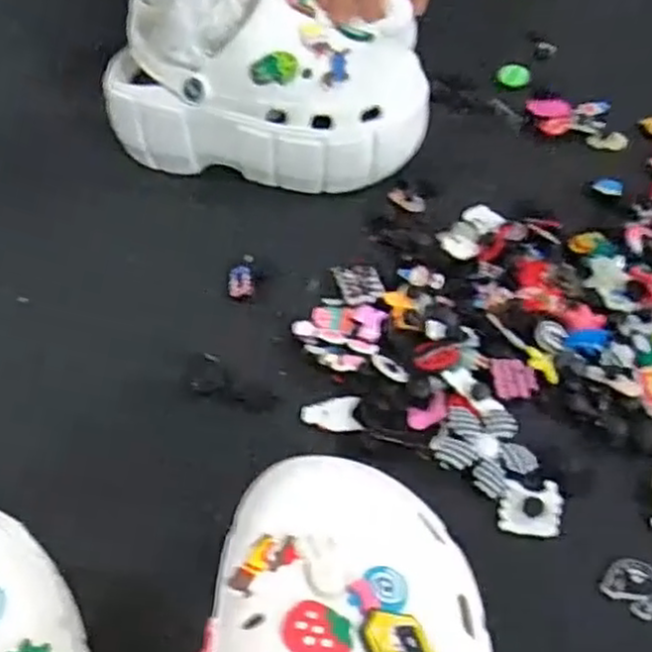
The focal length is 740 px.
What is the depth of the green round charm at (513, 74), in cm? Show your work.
Opposite edges: (495, 76), (531, 76)
Physical span ≈ 3.0 cm
Span in the image = 531 - 495 = 36 px
Depth = focal length · physical span / span in the image = 740 · 3.0 / 36 = 61.7 cm
